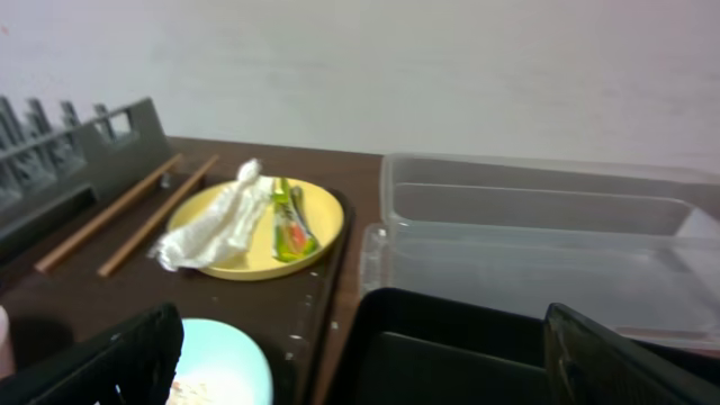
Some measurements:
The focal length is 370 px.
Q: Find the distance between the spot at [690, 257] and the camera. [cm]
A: roughly 35.6 centimeters
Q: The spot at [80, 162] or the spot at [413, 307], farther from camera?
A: the spot at [80, 162]
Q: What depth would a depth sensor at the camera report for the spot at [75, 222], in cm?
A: roughly 40.6 centimeters
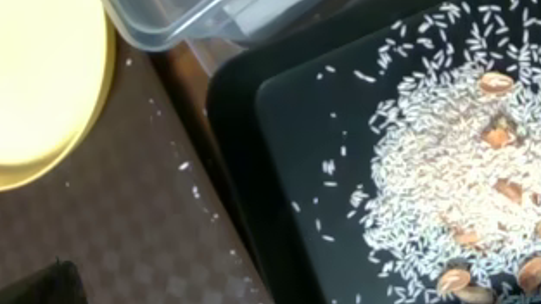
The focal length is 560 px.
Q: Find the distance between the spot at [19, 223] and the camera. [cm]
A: roughly 40.9 centimeters
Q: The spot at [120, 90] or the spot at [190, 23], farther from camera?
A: the spot at [120, 90]
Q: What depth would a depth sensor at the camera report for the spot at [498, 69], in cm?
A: roughly 27.6 centimeters
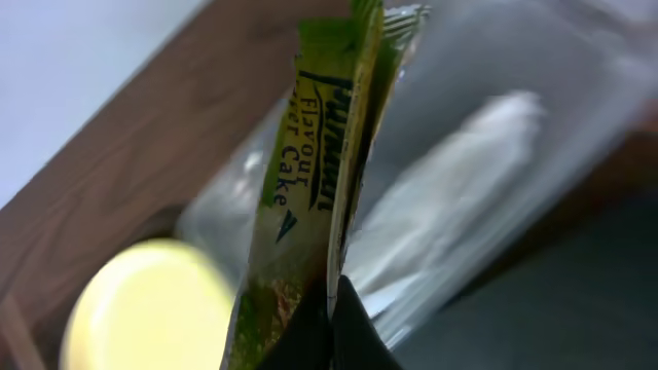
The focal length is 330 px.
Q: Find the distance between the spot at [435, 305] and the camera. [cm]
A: roughly 24.2 centimeters
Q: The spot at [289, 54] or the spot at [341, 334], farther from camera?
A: the spot at [289, 54]
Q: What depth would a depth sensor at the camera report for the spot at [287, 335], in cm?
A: roughly 6.2 centimeters
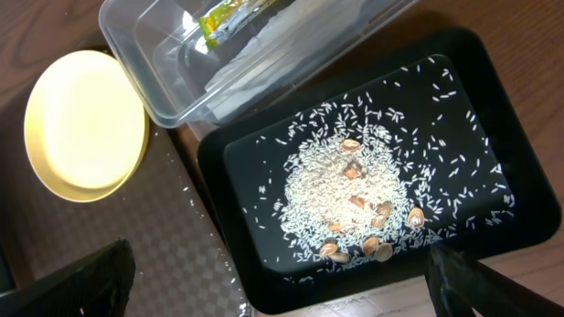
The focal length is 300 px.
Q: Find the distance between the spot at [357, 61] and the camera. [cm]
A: roughly 29.5 centimeters
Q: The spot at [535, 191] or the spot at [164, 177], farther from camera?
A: the spot at [164, 177]
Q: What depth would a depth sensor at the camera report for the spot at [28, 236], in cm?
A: roughly 39.7 centimeters
